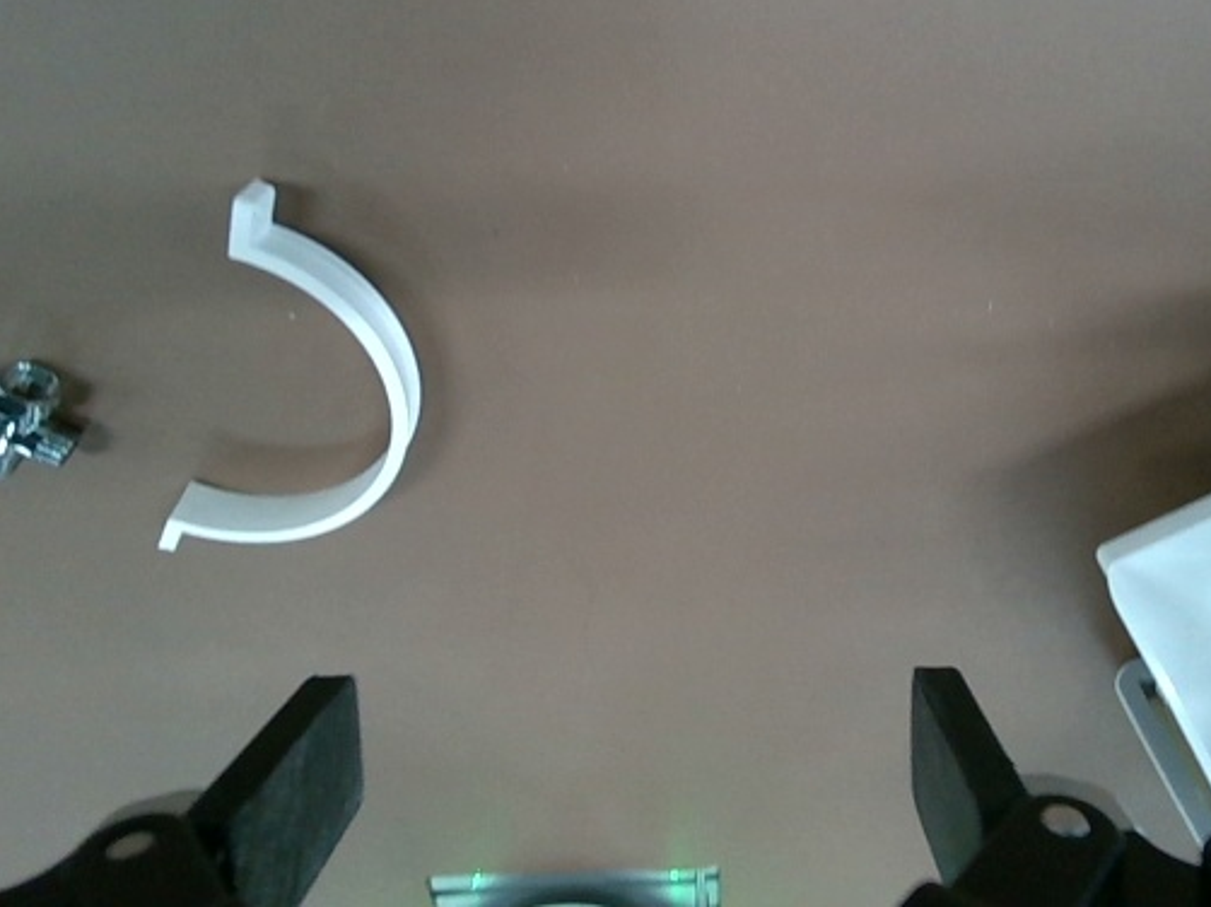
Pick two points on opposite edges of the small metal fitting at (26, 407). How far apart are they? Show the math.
True span ~ 4.6 cm
Opposite edges: (26, 360), (26, 459)
Span in the image = 459 - 360 = 99 px
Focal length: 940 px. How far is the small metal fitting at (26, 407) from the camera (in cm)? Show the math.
Distance from the camera = focal length * true span / span in the image = 940 * 4.6 / 99 = 43.7 cm
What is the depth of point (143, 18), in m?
0.34
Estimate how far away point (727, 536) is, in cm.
47.6
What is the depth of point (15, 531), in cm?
46.2
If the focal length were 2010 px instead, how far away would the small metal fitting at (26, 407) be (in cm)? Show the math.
Distance from the camera = focal length * true span / span in the image = 2010 * 4.6 / 99 = 93.4 cm
